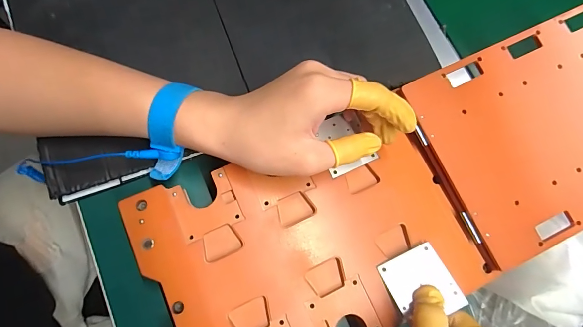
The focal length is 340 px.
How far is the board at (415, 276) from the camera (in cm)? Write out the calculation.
Edges: (411, 248), (448, 314)
Physical size: about 5.5 cm
Size in pixels = sqrt((448 - 411)^2 + (314 - 248)^2) = 76 px
Depth = focal length * physical size / size in pixels = 340 * 5.5 / 76 = 24.6 cm
